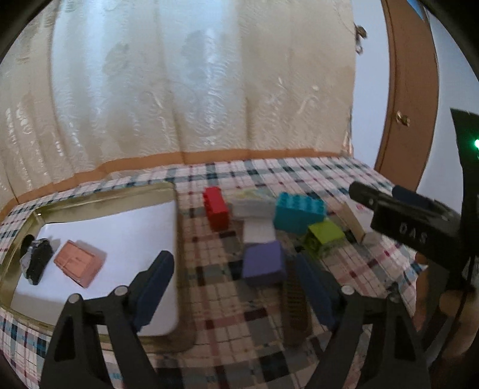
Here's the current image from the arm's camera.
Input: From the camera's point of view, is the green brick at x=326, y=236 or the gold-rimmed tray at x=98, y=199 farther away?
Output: The gold-rimmed tray
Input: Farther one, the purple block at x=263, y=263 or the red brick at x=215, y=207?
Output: The red brick
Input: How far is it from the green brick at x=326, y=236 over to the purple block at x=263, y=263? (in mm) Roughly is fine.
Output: 79 millimeters
